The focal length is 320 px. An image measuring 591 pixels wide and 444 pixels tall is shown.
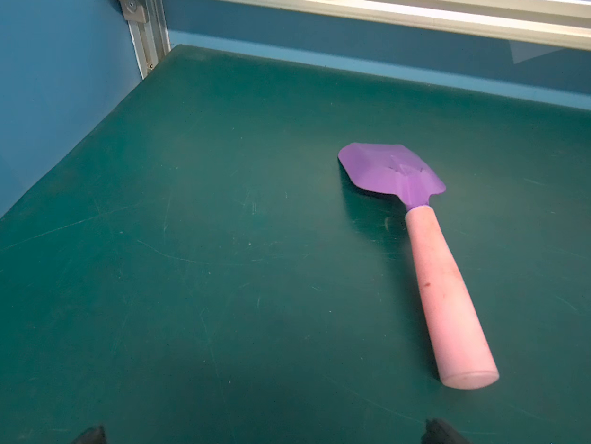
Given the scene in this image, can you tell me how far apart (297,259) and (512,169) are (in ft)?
0.704

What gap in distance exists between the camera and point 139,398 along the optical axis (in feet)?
0.473

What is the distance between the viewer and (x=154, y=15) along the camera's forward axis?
0.387 m

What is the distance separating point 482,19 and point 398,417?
1.010 feet

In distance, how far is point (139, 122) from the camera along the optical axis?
29.7cm

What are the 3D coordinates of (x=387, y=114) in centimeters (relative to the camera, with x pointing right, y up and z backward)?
(8.9, 9.6, -34.0)

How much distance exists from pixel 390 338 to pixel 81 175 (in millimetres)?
255

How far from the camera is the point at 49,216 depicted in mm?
214

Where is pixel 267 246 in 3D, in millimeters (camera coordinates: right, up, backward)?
(-20, -17, -214)

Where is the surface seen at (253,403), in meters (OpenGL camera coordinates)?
(-0.021, -0.085, -0.150)

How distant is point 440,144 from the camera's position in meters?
0.315

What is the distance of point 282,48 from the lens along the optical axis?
0.396 metres

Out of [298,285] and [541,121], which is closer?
[298,285]

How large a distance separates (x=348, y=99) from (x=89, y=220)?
271 mm

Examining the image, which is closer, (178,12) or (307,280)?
(307,280)

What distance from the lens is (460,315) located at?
0.165 m

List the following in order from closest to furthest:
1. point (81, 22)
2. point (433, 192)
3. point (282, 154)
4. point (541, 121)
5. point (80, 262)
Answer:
point (80, 262)
point (433, 192)
point (282, 154)
point (81, 22)
point (541, 121)

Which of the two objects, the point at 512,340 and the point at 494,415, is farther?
the point at 512,340

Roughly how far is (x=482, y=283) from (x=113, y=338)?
0.748ft

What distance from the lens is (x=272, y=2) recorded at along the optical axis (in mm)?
323

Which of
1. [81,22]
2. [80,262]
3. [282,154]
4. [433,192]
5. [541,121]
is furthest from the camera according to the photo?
[541,121]

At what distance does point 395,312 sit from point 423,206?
0.213 feet

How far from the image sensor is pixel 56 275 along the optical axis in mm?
183
